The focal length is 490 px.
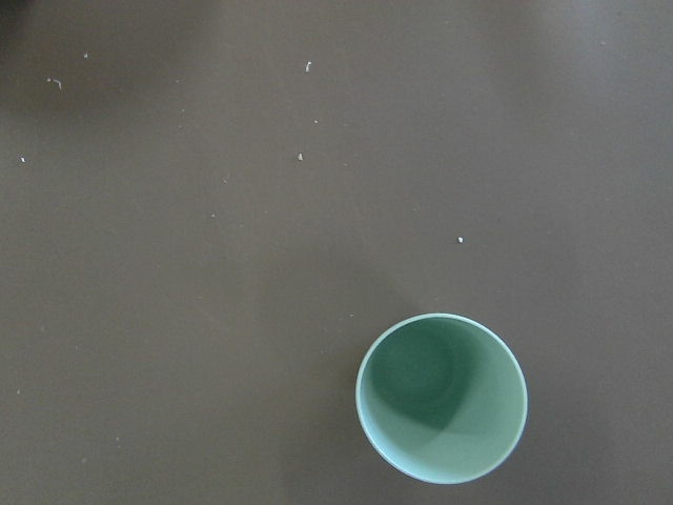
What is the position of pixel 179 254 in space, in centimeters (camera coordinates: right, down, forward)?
(-9.8, -0.1, 30.5)

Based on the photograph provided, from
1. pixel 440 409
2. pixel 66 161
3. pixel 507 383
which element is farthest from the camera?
pixel 66 161

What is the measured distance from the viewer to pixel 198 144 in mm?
308

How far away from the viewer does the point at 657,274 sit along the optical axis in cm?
29.7

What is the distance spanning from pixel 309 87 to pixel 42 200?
7.22 inches

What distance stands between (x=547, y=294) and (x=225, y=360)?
20.1cm

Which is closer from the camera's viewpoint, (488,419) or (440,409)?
(488,419)

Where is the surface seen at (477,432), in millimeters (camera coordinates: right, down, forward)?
(71, 90, 248)

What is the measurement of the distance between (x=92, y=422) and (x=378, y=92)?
0.271m

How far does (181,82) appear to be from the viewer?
31.0 cm

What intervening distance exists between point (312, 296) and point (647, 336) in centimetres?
20.4

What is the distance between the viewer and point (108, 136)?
310mm

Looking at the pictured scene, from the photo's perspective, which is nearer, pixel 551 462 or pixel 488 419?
pixel 488 419

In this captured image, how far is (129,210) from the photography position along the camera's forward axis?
307mm

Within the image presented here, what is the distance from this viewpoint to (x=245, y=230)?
305 mm

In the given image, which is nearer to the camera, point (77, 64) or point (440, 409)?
point (440, 409)

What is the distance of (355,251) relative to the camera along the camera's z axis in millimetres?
302

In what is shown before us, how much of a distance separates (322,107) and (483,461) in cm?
21.8

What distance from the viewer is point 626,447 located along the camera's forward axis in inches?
11.51

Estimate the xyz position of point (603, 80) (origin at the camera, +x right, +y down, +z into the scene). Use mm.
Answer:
(166, -109, 304)

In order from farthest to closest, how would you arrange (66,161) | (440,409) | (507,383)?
(66,161), (440,409), (507,383)

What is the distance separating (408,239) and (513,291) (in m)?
0.071

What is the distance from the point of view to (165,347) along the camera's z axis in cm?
30.2
